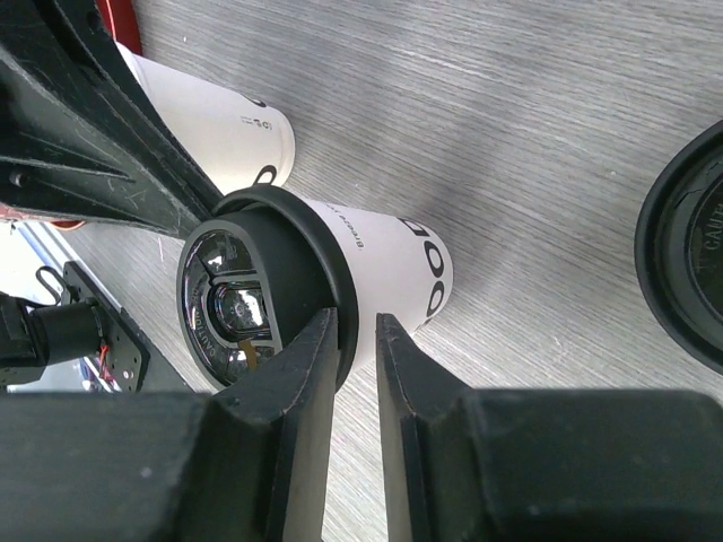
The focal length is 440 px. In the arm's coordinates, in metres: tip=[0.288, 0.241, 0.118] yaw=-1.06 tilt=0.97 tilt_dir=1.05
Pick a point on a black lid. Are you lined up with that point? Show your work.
Black lid: at (679, 236)
Spot straight below the gripper: (357, 323)
Offset right in the picture ≈ 0.088 m
Offset up in the picture ≈ 0.030 m
Picture right, in the arm's axes = (cos(yaw), sin(yaw)) = (cos(-1.06), sin(-1.06)) = (0.489, -0.872)
Picture up, in the arm's axes = (-sin(yaw), cos(yaw)) = (0.872, 0.489)
Move = offset right × picture right + offset up × picture up = 0.088 × (0.489, -0.872) + 0.030 × (0.872, 0.489) = (0.069, -0.062) m
New position = tip + move = (0.288, 0.241) + (0.069, -0.062) = (0.357, 0.179) m
Length of the move = √(0.069² + (-0.062)²) = 0.093 m
Lined up (within 0.02 m)? 0.093 ≥ 0.02, so no
